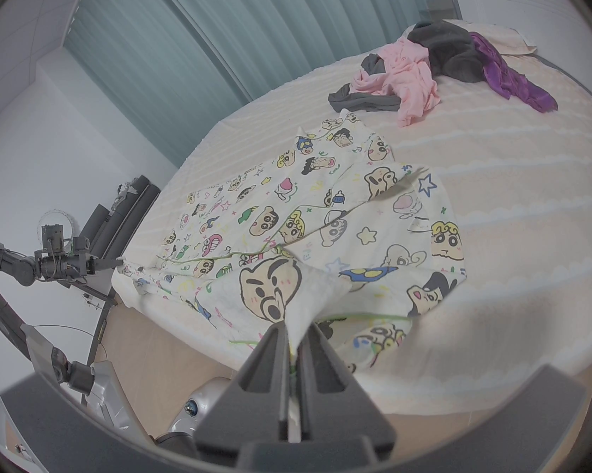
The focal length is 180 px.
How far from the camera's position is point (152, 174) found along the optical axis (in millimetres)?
1883

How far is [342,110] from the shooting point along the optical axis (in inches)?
14.01

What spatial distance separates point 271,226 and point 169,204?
63.0cm

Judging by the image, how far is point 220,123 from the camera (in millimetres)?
1165

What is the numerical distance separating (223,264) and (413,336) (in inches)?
10.29

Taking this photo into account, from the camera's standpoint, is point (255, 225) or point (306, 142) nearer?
point (255, 225)

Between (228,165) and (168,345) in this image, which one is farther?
(168,345)

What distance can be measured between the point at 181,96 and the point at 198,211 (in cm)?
173.1

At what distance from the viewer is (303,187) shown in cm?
29.0

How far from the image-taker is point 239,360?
0.196 metres

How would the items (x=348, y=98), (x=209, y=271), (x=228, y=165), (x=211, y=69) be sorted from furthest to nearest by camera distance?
(x=211, y=69) → (x=228, y=165) → (x=348, y=98) → (x=209, y=271)

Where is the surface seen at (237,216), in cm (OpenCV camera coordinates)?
(-11.3, -3.8, 34.0)

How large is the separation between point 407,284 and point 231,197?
371mm

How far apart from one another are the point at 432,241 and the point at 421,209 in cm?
4.5

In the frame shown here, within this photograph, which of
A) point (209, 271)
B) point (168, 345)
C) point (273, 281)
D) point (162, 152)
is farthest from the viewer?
point (162, 152)

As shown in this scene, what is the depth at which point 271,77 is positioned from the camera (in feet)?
3.796

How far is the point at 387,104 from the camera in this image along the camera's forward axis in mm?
304

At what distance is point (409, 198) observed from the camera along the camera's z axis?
0.198 metres

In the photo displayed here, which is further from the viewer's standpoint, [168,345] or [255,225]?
[168,345]

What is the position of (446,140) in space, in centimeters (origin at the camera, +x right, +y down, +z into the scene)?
(23.0, -14.1, 20.8)

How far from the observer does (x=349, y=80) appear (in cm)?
50.8

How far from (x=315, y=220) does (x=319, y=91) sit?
624 mm

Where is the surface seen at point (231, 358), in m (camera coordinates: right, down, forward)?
(-0.083, 0.161, 0.204)
